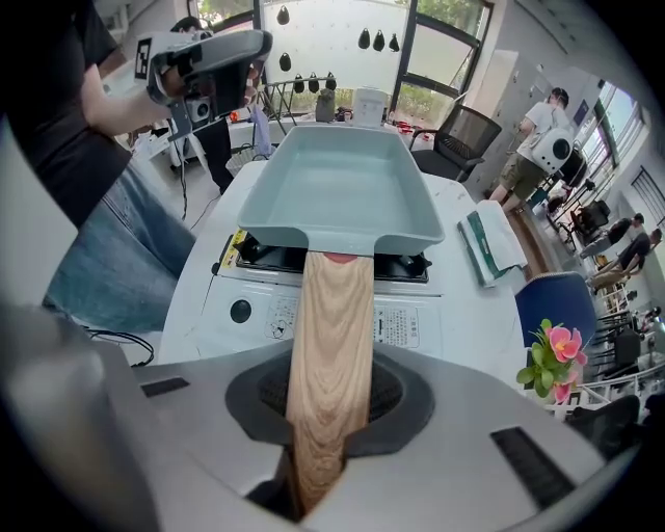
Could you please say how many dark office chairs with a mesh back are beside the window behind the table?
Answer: There is one dark mesh-backed chair there.
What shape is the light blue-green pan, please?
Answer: It is roughly rectangular with rounded corners.
Please compute the straight-line distance between the spot at pixel (210,323) and the white stove seen at (249,311). (in inches) Answer in JSON.
Answer: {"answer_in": 2}
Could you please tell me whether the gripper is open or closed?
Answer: Closed around the handle.
